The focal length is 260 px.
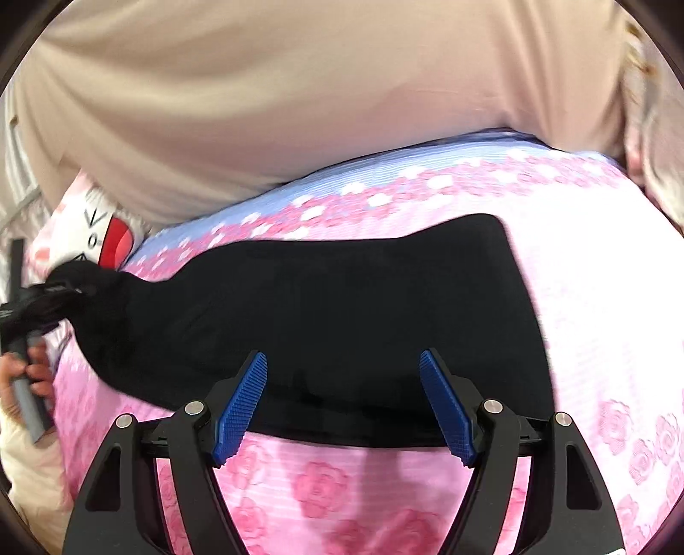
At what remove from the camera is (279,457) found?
0.143 metres

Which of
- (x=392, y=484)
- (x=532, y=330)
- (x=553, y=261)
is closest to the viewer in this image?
(x=392, y=484)

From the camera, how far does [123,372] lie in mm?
239

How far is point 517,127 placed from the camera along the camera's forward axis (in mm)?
334

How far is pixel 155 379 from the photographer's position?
0.713ft

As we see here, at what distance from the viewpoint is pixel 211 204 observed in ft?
1.754

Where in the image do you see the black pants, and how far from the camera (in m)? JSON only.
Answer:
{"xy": [342, 308], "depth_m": 0.213}

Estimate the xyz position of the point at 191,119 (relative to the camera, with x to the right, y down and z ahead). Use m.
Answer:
(-0.251, -0.280, 0.320)

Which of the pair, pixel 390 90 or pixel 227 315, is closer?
pixel 227 315

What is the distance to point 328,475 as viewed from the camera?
0.420 feet

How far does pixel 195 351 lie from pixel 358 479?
0.194m

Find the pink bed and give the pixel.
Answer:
[599, 342]

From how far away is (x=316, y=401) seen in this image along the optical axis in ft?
0.534

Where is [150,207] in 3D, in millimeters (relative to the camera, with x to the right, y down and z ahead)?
(-512, -212, 543)

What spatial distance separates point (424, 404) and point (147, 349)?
313 millimetres

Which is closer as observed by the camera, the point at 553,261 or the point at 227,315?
the point at 553,261

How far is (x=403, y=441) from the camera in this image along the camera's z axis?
129mm

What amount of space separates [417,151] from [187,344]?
45.9 cm

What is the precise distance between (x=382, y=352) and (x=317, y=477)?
94 mm
